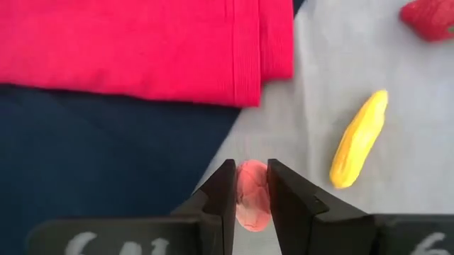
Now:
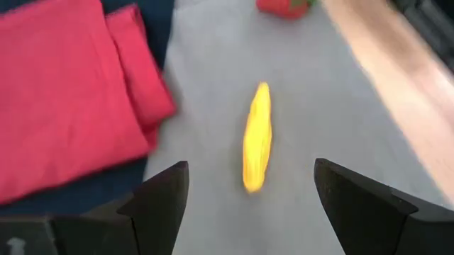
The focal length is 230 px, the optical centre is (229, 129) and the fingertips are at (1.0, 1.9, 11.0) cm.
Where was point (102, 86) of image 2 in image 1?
[228, 19]
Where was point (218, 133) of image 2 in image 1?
[320, 118]
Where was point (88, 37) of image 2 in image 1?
out of view
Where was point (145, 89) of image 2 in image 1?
[275, 44]
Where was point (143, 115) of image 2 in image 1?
[263, 67]
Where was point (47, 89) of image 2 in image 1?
out of view
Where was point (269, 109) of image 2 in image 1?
[384, 116]
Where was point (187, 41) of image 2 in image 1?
[318, 17]
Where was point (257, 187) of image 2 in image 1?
[345, 185]
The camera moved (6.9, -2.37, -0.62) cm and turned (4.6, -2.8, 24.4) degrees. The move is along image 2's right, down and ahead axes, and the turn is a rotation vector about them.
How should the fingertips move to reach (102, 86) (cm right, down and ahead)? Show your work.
In image 1: (228, 19)
Lens distortion: small
Without the rotation = (228, 19) rotated by (-4.6, 2.8, -24.4) degrees = (199, 48)
Shift in x = 199 - 102 = 97 px
Pixels from centre = 199 - 229 = -30 px
Depth = (focal length · move right - pixels from centre · move ahead) / shift = (230 · 6.9 - (-30) · (-0.62)) / 97 = (1587 - 18.6) / 97 = 1568.4 / 97 = 16.2 cm
Right of the camera = (x - centre x) · depth / focal length = (102 - 229) · 16.2 / 230 = -8.9 cm
Down from the camera = (y - centre y) · depth / focal length = (86 - 129) · 16.2 / 230 = -3.0 cm
Offset = (right, down, depth) - fingertips = (-8.9, -3.0, 16.2) - (1.0, 1.9, 11.0) = (-9.9, -4.9, 5.2) cm
Between the fingers? no
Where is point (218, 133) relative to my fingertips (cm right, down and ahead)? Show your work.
In image 1: (320, 118)
Lens distortion: small
Without the rotation = (320, 118) rotated by (-4.6, 2.8, -24.4) degrees = (323, 96)
Shift in x = 323 - 218 = 105 px
Pixels from centre = 323 - 229 = 94 px
Depth = (focal length · move right - pixels from centre · move ahead) / shift = (230 · 6.9 - 94 · (-0.62)) / 105 = (1587 - (-58.28)) / 105 = 1645.28 / 105 = 15.7 cm
Right of the camera = (x - centre x) · depth / focal length = (218 - 229) · 15.7 / 230 = -0.8 cm
Down from the camera = (y - centre y) · depth / focal length = (133 - 129) · 15.7 / 230 = 0.3 cm
Offset = (right, down, depth) - fingertips = (-0.8, 0.3, 15.7) - (1.0, 1.9, 11.0) = (-1.8, -1.6, 4.7) cm
Between the fingers? no
